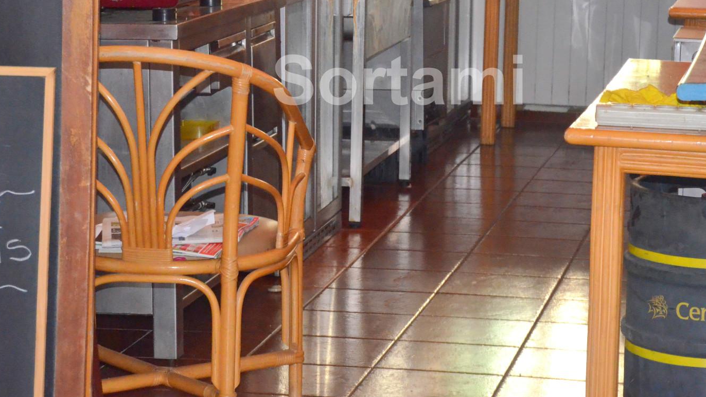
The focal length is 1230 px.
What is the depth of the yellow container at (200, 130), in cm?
349.6
